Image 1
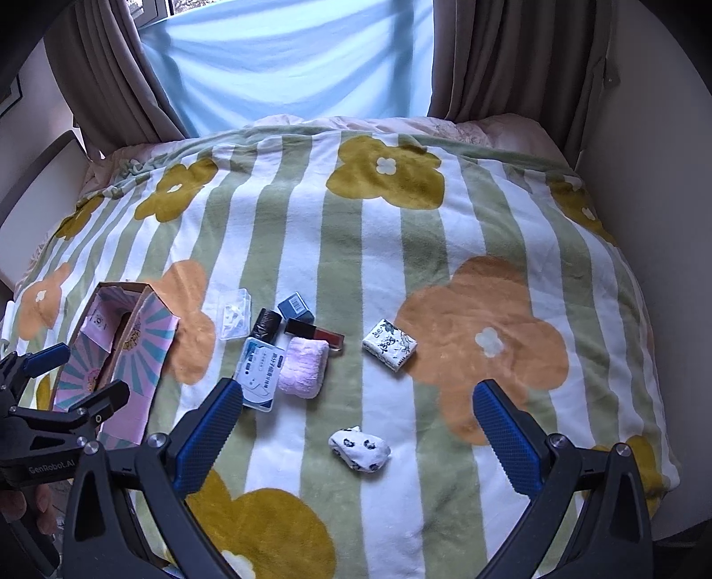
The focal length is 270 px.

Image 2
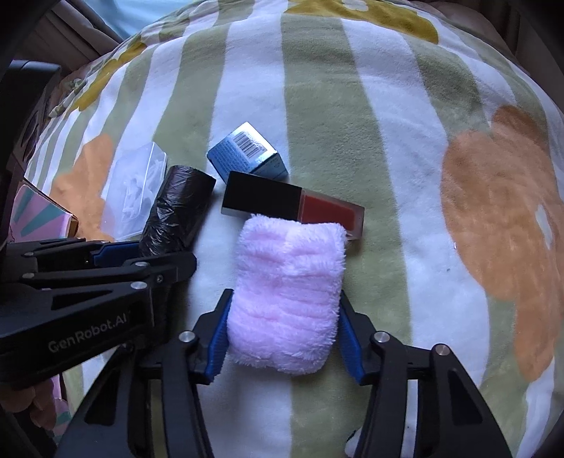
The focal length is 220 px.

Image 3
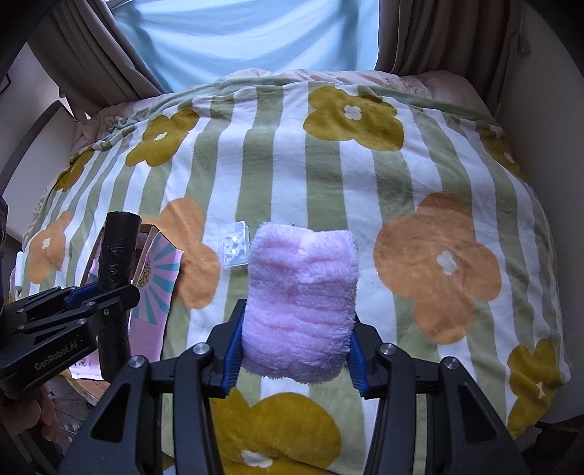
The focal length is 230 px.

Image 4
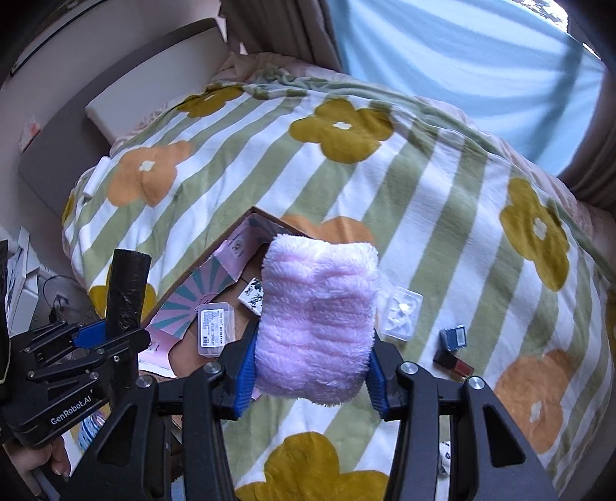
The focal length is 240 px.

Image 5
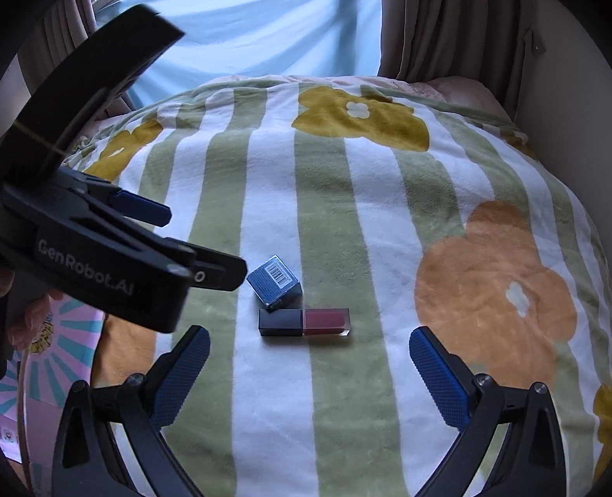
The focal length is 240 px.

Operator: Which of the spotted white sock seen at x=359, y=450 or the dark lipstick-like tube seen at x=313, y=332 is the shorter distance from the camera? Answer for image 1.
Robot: spotted white sock
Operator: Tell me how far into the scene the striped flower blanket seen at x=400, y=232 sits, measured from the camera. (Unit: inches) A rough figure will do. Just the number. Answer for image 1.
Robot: 17
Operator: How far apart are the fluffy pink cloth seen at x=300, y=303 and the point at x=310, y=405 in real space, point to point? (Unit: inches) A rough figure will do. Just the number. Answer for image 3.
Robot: 10
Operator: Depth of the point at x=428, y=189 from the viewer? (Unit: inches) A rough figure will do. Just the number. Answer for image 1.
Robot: 19
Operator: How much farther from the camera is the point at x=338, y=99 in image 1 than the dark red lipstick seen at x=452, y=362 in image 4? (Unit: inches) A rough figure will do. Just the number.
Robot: 20
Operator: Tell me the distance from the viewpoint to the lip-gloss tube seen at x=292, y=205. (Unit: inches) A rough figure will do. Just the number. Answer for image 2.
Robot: 4
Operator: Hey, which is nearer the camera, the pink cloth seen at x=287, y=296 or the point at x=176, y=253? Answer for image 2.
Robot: pink cloth seen at x=287, y=296
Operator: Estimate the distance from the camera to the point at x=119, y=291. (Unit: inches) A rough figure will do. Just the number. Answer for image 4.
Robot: 5
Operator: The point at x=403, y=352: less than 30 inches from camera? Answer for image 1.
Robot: Yes
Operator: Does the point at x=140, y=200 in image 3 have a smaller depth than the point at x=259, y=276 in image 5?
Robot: No
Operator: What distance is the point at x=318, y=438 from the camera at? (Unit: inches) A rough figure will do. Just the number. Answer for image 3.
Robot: 9
